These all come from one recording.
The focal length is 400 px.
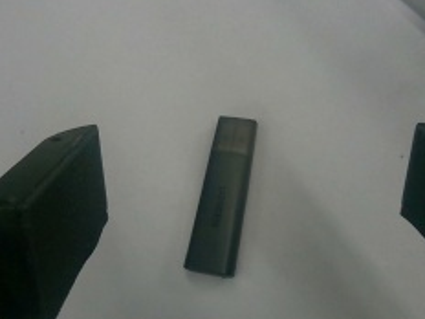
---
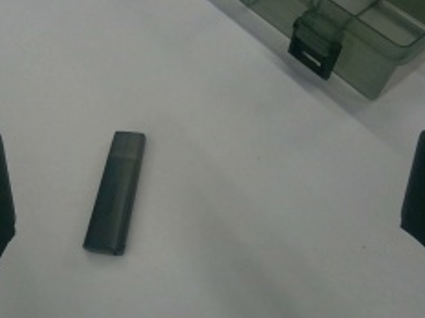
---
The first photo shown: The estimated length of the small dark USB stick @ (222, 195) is six centimetres.
